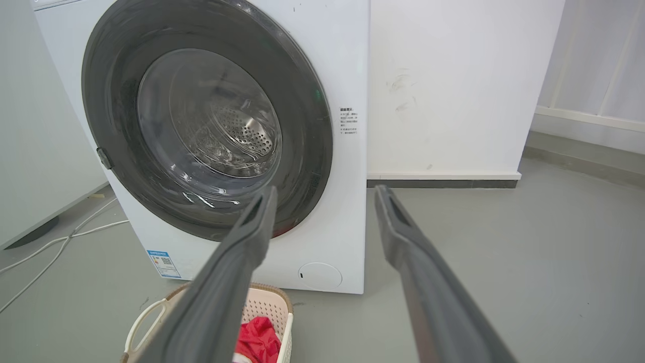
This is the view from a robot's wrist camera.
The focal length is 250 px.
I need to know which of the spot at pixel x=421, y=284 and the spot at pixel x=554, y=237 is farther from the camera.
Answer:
The spot at pixel x=554, y=237
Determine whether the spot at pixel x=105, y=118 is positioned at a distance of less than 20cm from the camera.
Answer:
No
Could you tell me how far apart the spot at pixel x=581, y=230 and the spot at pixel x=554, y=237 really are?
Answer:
12.4cm
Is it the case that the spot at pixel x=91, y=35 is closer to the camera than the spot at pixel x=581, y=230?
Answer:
Yes
